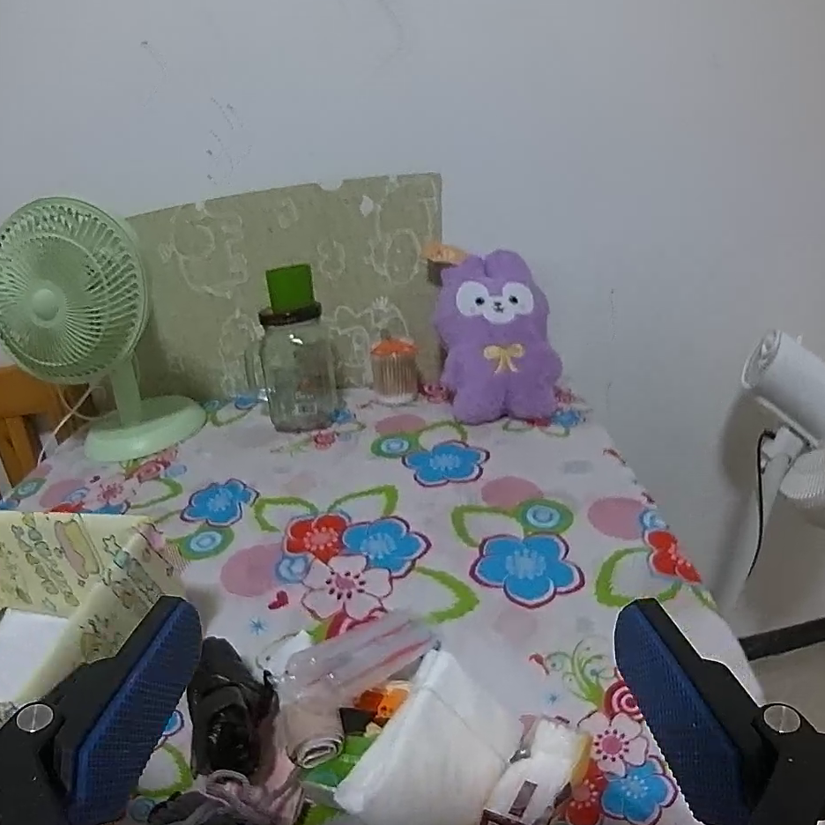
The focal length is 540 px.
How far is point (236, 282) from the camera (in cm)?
69.0
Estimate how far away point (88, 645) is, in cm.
21.3
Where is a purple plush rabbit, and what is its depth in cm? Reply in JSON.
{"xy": [492, 308], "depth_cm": 60.2}
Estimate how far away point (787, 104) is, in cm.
53.3
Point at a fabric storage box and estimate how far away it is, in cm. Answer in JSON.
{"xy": [41, 551], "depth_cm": 30.3}
